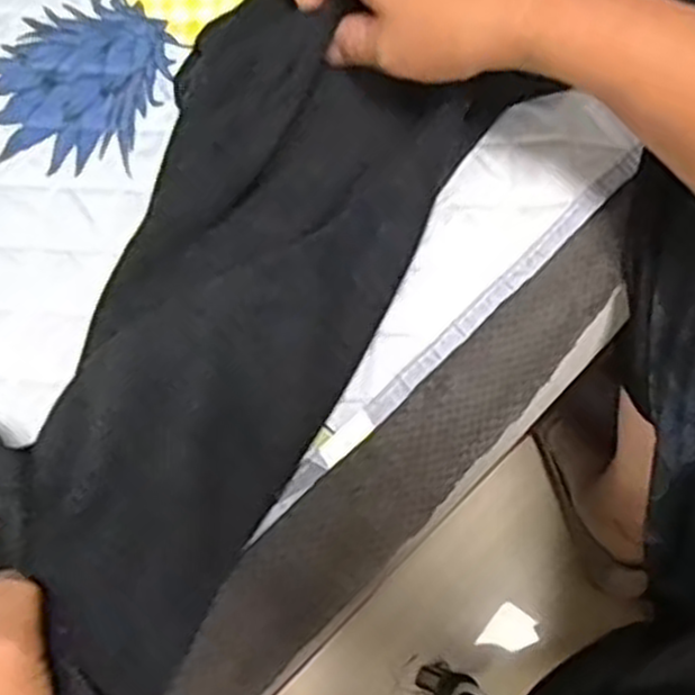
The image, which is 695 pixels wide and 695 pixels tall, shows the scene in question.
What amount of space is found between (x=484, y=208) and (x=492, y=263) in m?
0.034

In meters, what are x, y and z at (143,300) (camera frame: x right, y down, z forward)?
(-0.102, -0.022, 0.472)

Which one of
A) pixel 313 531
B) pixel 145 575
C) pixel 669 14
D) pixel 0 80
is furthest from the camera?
pixel 0 80

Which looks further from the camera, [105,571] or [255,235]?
[255,235]

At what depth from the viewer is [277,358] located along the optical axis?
45.2 cm

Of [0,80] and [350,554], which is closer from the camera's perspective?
[350,554]

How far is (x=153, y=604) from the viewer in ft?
1.402

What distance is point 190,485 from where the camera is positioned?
435 mm

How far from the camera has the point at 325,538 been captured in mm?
468

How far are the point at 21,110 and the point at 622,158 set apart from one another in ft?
1.131

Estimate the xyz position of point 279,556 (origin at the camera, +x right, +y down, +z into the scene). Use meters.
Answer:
(-0.035, 0.110, 0.462)

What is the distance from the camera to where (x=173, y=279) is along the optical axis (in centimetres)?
47.5

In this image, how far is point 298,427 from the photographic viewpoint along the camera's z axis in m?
0.451

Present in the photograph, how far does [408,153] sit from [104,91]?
196 millimetres

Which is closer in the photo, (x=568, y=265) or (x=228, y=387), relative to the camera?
(x=228, y=387)

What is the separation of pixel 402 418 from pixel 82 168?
23.1 centimetres

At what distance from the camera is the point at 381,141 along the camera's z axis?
0.473m

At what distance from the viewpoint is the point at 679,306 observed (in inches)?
18.14

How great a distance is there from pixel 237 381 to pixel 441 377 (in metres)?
0.114

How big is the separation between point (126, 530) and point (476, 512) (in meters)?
0.480

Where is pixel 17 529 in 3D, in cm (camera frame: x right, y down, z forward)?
(-14.1, 7.9, 39.4)

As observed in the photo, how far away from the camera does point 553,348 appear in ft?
1.636

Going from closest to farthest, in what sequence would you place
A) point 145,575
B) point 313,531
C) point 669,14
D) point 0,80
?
point 669,14, point 145,575, point 313,531, point 0,80
